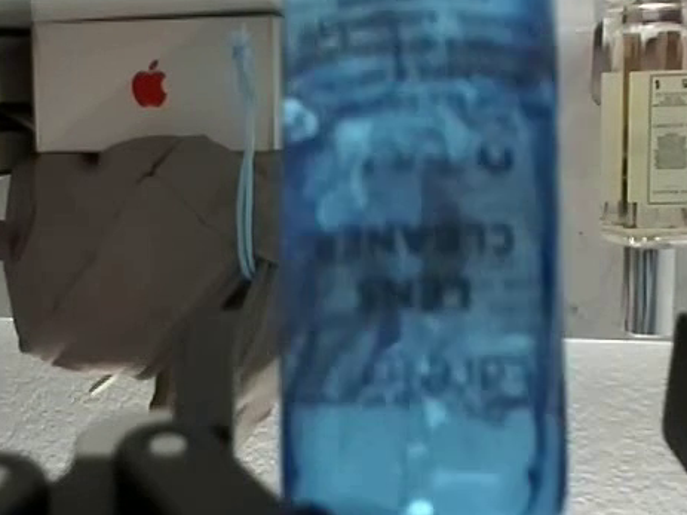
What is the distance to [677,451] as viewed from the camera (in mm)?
167

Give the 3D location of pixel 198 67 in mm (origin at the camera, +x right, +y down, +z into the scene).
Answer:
(-52, -68, 387)

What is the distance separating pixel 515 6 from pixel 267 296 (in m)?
0.24

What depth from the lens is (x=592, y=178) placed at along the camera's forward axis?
536mm

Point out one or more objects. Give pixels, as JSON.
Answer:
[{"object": "blue bottle", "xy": [422, 159]}]

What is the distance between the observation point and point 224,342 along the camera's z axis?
0.15 m

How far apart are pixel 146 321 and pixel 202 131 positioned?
0.07m

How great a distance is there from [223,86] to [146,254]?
67 millimetres

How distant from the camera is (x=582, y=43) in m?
0.50

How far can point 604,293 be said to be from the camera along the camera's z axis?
21.65 inches

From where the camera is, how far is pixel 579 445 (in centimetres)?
58.6

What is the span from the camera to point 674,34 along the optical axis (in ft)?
1.25

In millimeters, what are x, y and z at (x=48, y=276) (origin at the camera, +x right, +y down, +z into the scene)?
(-107, 7, 385)

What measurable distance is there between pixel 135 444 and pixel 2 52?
0.35 meters

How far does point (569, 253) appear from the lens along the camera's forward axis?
0.55m
